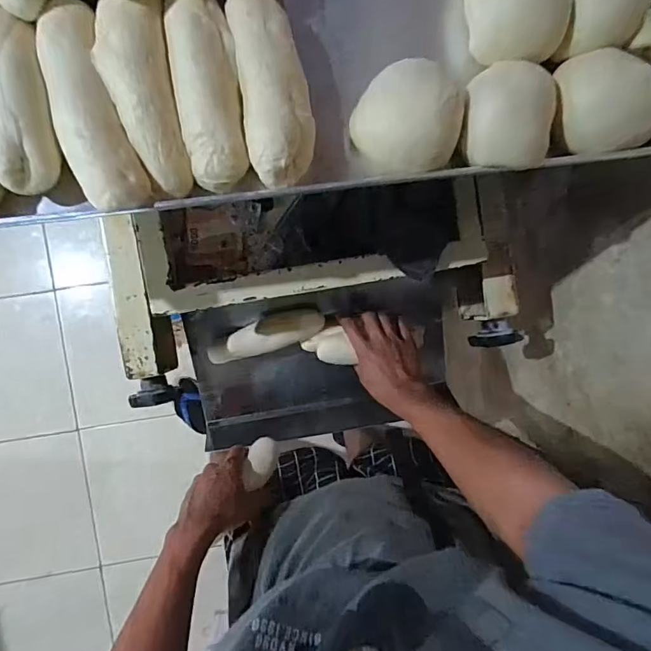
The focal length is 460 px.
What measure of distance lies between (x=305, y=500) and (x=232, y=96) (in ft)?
1.49

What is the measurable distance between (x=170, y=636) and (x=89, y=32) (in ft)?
1.60

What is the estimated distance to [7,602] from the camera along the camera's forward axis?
4.411 feet

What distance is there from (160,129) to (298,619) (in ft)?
1.21

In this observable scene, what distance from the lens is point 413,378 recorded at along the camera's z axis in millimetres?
587

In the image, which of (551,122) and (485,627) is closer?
(485,627)

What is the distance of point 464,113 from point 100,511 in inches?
56.31

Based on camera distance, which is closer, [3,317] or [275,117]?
[275,117]

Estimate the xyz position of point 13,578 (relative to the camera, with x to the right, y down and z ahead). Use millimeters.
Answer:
(-941, 764, 1361)

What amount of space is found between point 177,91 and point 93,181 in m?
0.09

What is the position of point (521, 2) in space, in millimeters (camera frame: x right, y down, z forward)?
(139, -229, 336)

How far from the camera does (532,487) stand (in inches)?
15.38

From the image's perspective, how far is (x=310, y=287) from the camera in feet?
1.72

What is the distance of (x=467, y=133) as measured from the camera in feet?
1.16

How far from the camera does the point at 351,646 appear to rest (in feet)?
0.96

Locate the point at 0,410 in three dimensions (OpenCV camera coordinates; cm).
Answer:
(-96.6, 25.4, 134.9)

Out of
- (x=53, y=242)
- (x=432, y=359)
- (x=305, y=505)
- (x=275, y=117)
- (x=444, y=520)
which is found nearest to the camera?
(x=275, y=117)

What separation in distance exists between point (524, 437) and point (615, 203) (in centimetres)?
43.6

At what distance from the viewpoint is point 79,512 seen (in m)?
1.46

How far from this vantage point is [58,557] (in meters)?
1.42

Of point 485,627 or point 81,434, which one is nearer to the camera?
point 485,627

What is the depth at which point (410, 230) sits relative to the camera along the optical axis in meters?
0.51

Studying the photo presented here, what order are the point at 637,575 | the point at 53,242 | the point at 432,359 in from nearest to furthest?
1. the point at 637,575
2. the point at 432,359
3. the point at 53,242
